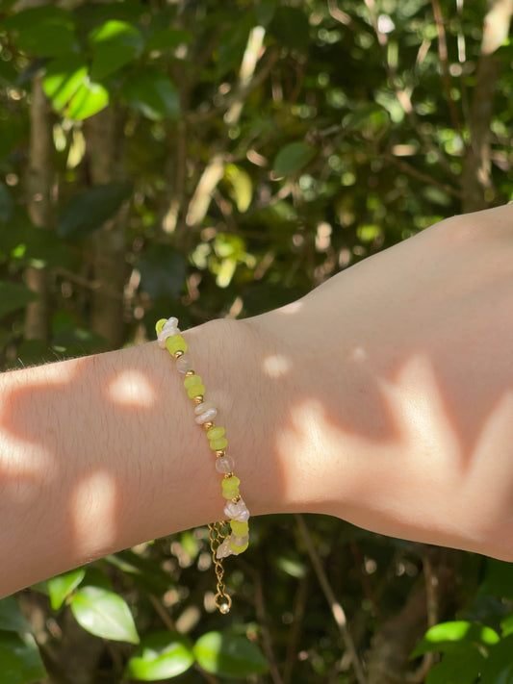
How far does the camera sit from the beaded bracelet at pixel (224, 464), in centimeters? ~29.7 cm
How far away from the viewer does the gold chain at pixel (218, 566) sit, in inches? ~13.1 in
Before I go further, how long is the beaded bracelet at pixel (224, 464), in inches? ~3.2 in
